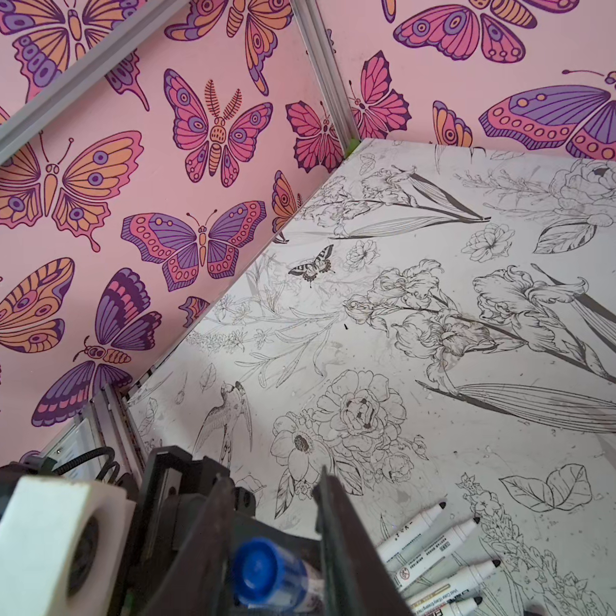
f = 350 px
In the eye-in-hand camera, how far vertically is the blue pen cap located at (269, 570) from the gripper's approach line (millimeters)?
Target offset 9 mm down.

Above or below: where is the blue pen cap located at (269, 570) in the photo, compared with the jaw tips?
The blue pen cap located at (269, 570) appears below the jaw tips in the photo.

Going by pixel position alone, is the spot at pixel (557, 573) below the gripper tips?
Yes.

